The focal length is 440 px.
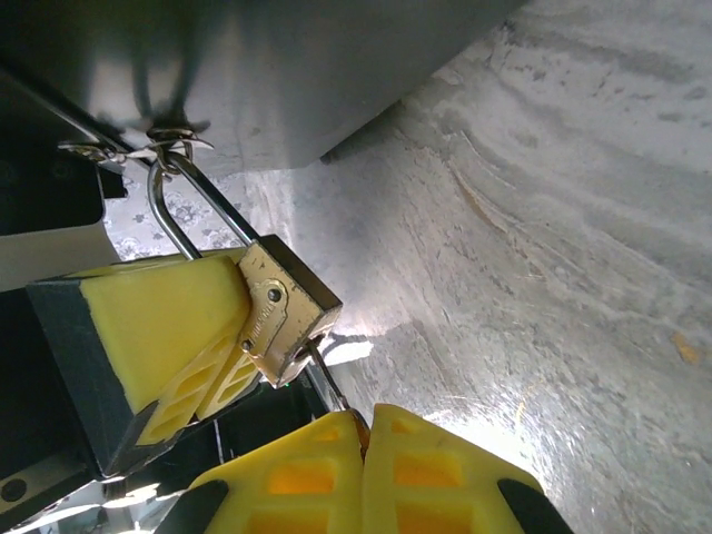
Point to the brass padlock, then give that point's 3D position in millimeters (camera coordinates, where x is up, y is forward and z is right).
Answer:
(279, 306), at (-9, 100, -18)

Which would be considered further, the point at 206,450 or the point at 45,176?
the point at 206,450

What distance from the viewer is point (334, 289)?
9.75 inches

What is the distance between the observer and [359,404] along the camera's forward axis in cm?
23.9

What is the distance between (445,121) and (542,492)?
90 mm

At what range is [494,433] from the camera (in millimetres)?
118

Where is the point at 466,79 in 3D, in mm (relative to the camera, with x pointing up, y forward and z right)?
(45, 104, 26)

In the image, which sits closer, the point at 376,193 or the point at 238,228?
the point at 238,228

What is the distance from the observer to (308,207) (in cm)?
27.3

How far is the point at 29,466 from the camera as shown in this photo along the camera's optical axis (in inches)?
5.06

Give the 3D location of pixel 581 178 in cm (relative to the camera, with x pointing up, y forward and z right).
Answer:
(1.6, 7.8, 4.0)

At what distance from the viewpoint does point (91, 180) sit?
163mm

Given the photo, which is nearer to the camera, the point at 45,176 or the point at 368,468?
the point at 368,468

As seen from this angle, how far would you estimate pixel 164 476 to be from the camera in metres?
0.308

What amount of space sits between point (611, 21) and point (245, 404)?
34.9 cm

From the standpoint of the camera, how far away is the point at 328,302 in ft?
0.321

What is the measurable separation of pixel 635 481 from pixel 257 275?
3.39 inches

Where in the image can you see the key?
(329, 375)

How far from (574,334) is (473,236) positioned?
37 millimetres
